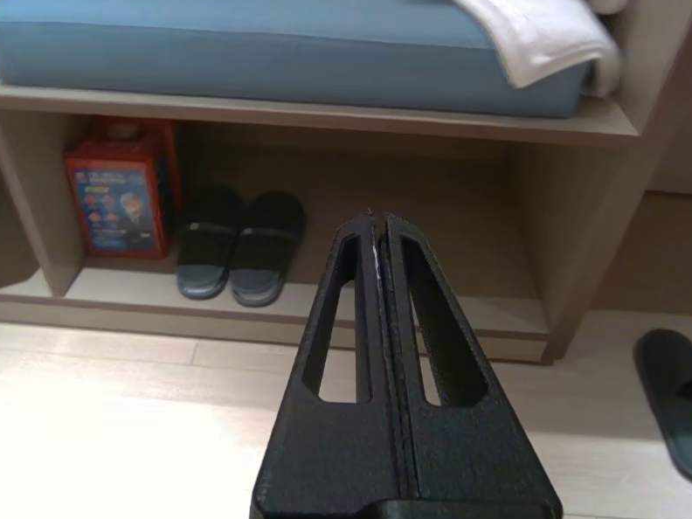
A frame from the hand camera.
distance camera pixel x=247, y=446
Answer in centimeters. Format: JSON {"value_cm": 80.6}
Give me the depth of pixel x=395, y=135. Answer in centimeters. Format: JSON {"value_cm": 122.8}
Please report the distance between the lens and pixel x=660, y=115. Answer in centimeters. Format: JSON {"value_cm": 65.9}
